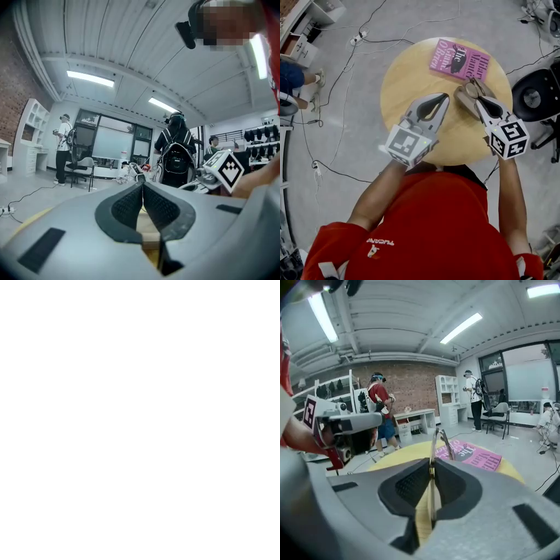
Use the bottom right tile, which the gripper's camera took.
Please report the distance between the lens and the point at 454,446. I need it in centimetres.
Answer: 36.1 centimetres
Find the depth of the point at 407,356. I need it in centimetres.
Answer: 223.5 centimetres
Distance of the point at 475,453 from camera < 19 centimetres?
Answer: No
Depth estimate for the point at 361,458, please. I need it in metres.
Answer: 1.713 metres
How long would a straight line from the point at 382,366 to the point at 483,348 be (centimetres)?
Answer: 359.7 centimetres
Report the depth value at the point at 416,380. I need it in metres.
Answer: 2.803 metres
